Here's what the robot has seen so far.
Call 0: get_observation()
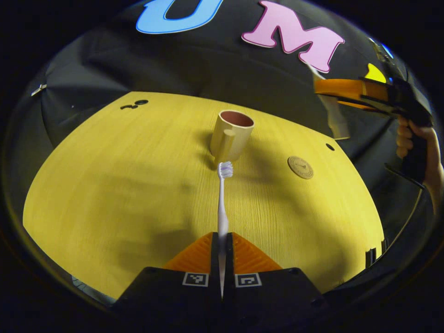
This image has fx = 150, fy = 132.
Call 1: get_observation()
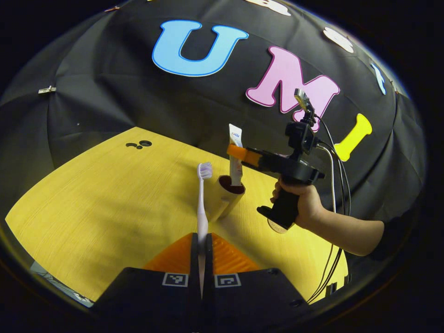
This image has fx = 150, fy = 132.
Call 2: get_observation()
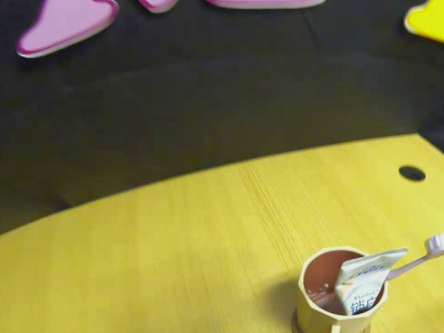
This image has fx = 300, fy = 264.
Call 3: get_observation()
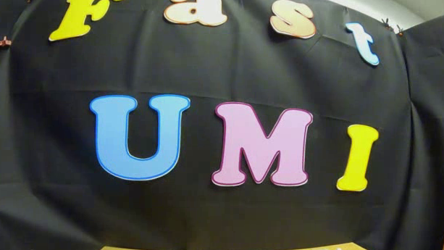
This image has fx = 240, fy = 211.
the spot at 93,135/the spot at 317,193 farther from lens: spot at 317,193
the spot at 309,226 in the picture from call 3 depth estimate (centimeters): 68.9
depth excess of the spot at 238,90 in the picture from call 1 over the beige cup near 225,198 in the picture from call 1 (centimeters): 15.9
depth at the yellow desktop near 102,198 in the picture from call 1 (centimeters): 25.6
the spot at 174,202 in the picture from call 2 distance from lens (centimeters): 43.7
